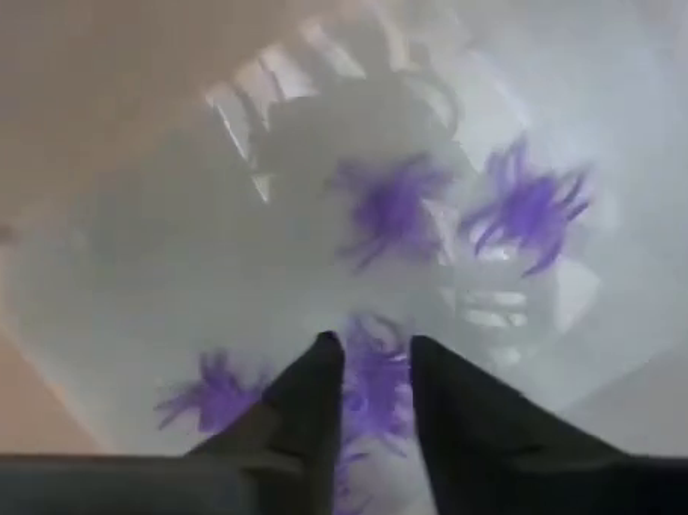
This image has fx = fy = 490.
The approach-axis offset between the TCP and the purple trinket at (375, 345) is 2.6 centimetres.
